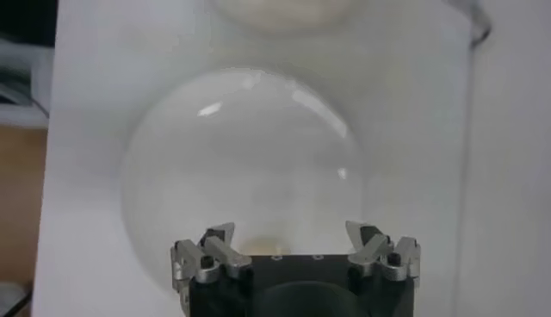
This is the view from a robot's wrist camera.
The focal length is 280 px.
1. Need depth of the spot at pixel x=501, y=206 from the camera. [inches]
about 17.8 inches
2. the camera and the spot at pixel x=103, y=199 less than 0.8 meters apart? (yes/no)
yes
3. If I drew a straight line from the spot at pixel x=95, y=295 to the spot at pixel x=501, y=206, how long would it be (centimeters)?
about 60.3 centimeters
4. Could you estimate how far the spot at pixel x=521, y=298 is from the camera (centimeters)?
about 45.7 centimeters
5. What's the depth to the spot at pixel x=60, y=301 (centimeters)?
about 34.1 centimeters
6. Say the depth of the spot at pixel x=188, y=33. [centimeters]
about 37.1 centimeters
